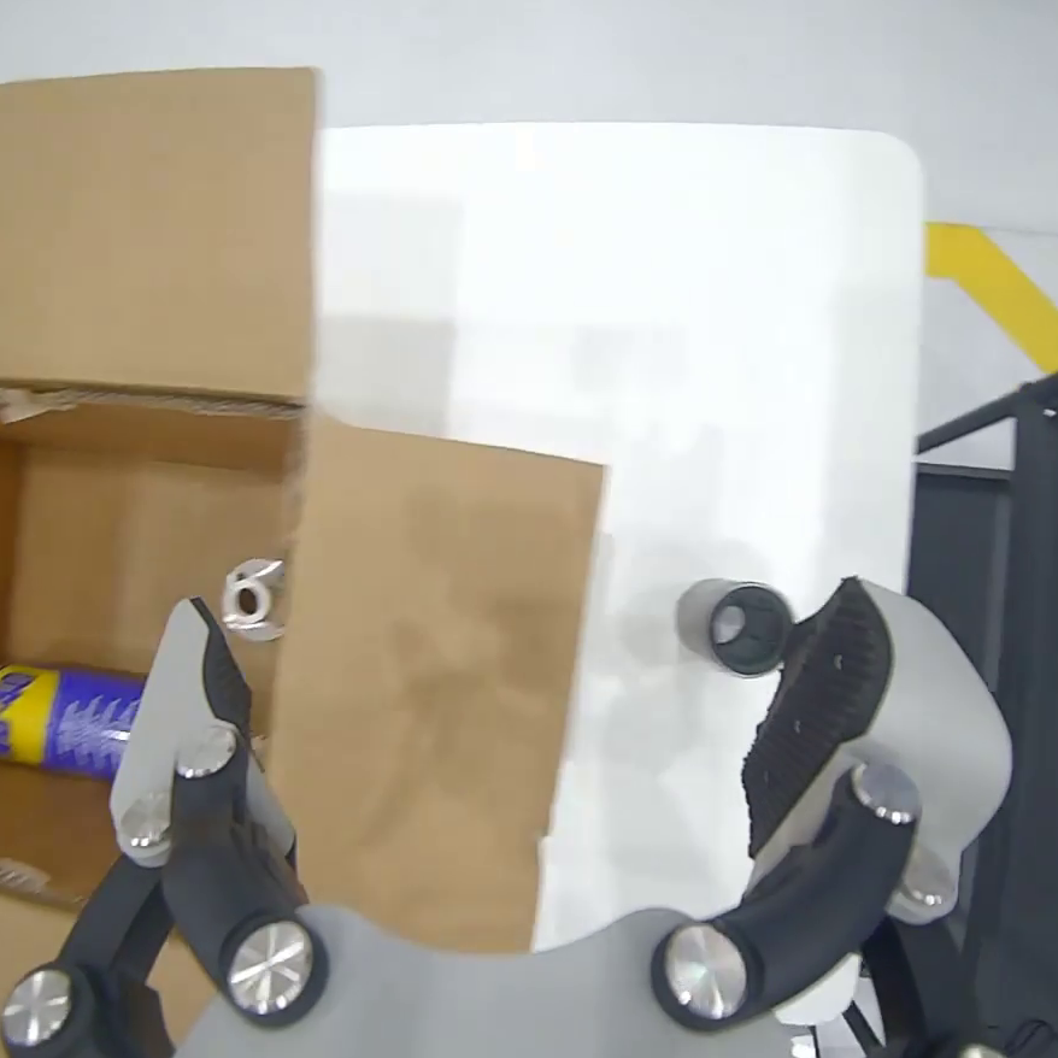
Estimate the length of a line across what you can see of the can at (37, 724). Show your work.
Real span ≈ 6.1 cm
Edges: (30, 765), (47, 668)
Apparent span = √((47 - 30)² + (765 - 668)²) = 98 px
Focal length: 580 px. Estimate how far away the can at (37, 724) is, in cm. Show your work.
Depth = focal length · real span / apparent span = 580 · 6.1 / 98 = 36.1 cm
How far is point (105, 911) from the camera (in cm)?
7.4
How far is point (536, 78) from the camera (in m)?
1.050
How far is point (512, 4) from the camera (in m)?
1.057
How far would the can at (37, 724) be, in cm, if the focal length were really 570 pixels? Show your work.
Depth = focal length · real span / apparent span = 570 · 6.1 / 98 = 35.5 cm
